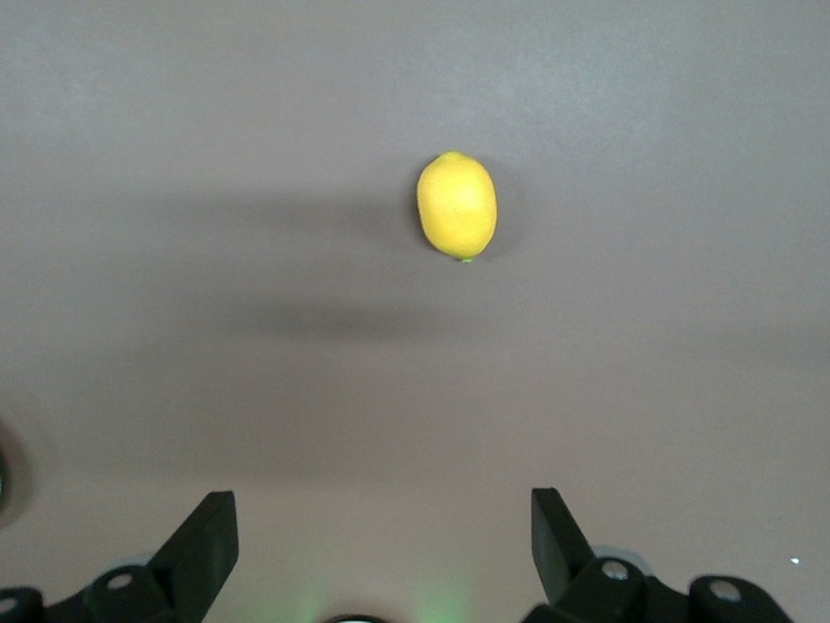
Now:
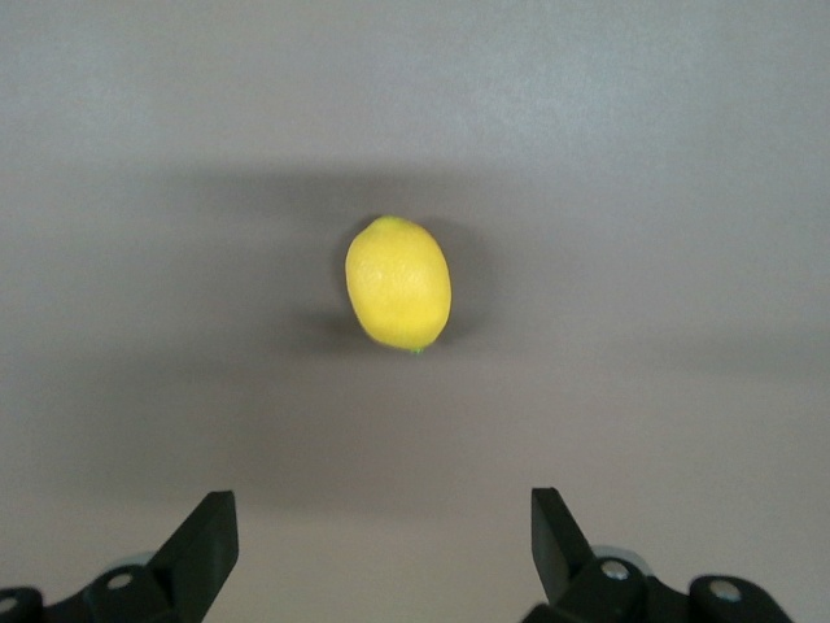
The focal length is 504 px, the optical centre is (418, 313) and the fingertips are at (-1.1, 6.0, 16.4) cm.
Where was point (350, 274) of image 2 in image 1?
[423, 193]
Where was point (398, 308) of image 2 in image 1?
[461, 218]
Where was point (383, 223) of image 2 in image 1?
[449, 155]
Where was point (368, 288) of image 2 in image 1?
[438, 202]
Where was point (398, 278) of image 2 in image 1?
[461, 196]
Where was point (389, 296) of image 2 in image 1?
[454, 209]
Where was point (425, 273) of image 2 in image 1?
[481, 193]
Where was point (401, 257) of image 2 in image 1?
[464, 179]
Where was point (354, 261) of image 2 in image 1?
[427, 183]
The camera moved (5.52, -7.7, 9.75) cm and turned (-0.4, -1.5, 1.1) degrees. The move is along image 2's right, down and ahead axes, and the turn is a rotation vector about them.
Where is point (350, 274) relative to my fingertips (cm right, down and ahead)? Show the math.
Match in image 1: (423, 193)
Lens distortion: small
Corrected for the turn = (423, 193) rotated by (0.4, 1.5, -1.1) degrees = (434, 189)
Disparity in y = 189 − 274 = -85 px
Pixels from centre = 189 − 313 = -124 px
Depth = (focal length × move down − pixels from centre × move ahead) ÷ disparity = (504 × (-7.7) − (-124) × 9.75) ÷ (-85) = (-3880.8 − (-1209)) ÷ (-85) = -2671.8 ÷ (-85) = 31.4 cm
Right of the camera = (x − centre x) × depth ÷ focal length = (350 − 418) × 31.4 ÷ 504 = -4.2 cm
Down from the camera = (y − centre y) × depth ÷ focal length = (274 − 313) × 31.4 ÷ 504 = -2.4 cm
From the fingertips = (right, down, depth) − fingertips = (-4.2, -2.4, 31.4) − (-1.1, 6.0, 16.4) = (-3.1, -8.4, 15.0) cm
Between the fingers? no
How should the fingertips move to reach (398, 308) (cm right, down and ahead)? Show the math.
Match in image 1: (461, 218)
Lens distortion: small
Corrected for the turn = (461, 218) rotated by (0.4, 1.5, -1.1) degrees = (473, 213)
Disparity in y = 213 − 308 = -95 px
Pixels from centre = 213 − 313 = -100 px
Depth = (focal length × move down − pixels from centre × move ahead) ÷ disparity = (504 × (-7.7) − (-100) × 9.75) ÷ (-95) = (-3880.8 − (-975)) ÷ (-95) = -2905.8 ÷ (-95) = 30.6 cm
Right of the camera = (x − centre x) × depth ÷ focal length = (398 − 418) × 30.6 ÷ 504 = -1.2 cm
Down from the camera = (y − centre y) × depth ÷ focal length = (308 − 313) × 30.6 ÷ 504 = -0.3 cm
From the fingertips = (right, down, depth) − fingertips = (-1.2, -0.3, 30.6) − (-1.1, 6.0, 16.4) = (-0.1, -6.3, 14.2) cm
Between the fingers? no
